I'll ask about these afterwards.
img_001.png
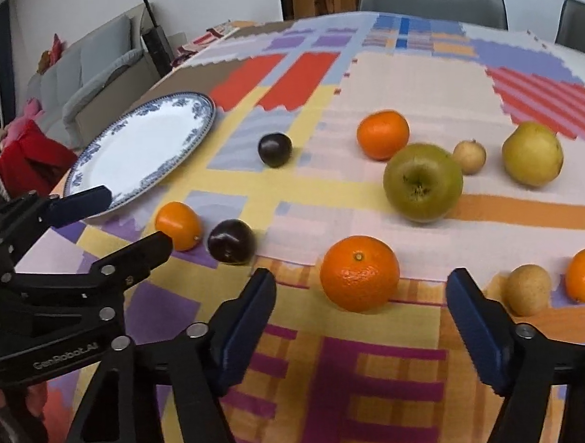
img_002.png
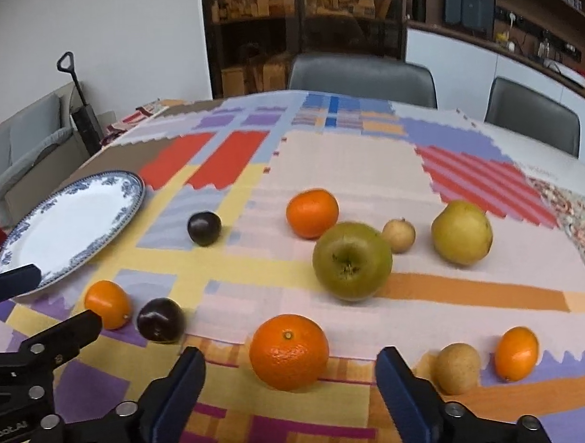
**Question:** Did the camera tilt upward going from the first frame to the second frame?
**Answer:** yes

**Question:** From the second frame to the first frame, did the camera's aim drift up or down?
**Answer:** down

